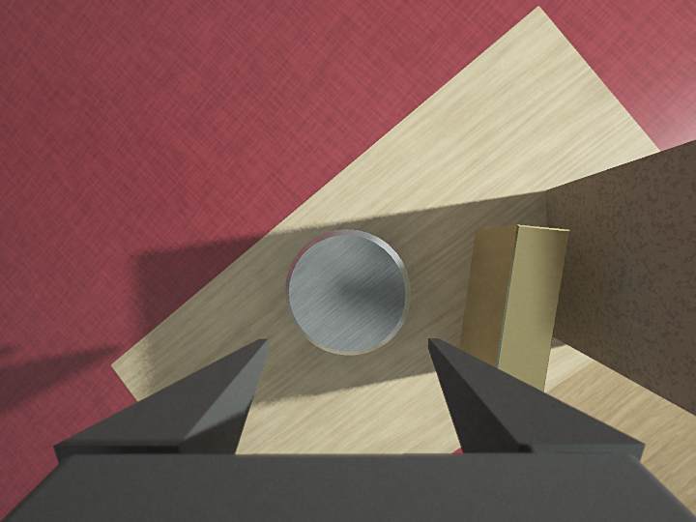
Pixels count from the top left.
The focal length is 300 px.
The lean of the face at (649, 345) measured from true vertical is 0 deg.
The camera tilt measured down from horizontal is 82 deg.
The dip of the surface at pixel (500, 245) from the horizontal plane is 90 deg.
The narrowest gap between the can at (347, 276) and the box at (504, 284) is 0.042 m.
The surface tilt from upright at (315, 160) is 90 deg.
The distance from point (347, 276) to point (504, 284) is 0.091 m.
